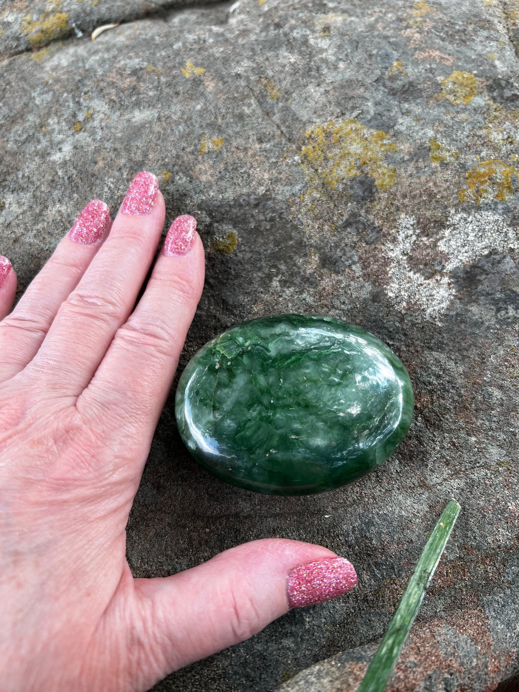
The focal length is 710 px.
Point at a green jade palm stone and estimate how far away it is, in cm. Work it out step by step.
Location: (293, 404)
Opposite edges: (175, 410), (412, 398)
Span in pixels = sqrt((412 - 175)^2 + (410 - 398)^2) = 237 px
True span ≈ 7.0 cm
Distance = focal length * true span / span in pixels = 710 * 7.0 / 237 = 21.0 cm
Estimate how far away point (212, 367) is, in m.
0.214
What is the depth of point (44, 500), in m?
0.197
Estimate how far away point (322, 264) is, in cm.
25.2
